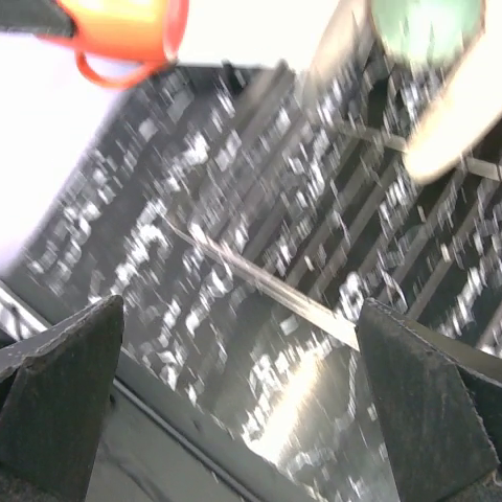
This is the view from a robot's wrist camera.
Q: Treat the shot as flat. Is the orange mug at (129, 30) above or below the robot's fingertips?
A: Above.
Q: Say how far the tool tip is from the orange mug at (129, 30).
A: 0.227 metres.
